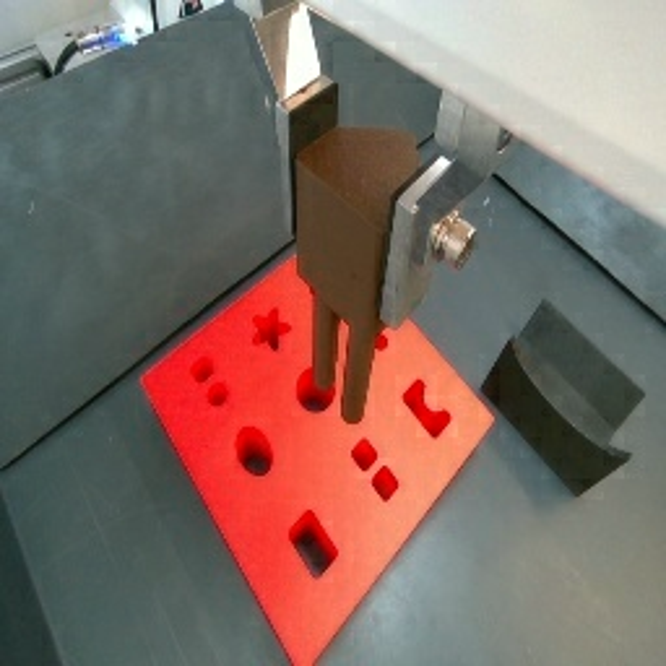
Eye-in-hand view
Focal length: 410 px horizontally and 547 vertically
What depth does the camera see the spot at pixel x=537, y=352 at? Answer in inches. 18.1 inches
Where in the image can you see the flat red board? x=313, y=430
